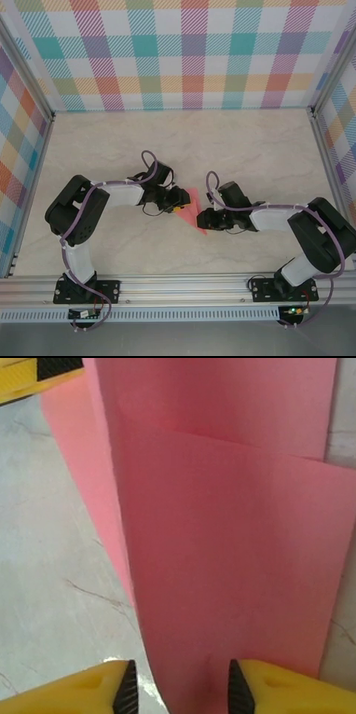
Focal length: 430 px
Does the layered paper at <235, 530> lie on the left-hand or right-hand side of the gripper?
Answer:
Right
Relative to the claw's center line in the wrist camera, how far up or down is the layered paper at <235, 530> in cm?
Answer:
3.3 cm up
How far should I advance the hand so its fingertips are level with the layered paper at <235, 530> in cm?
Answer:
Approx. 0.9 cm
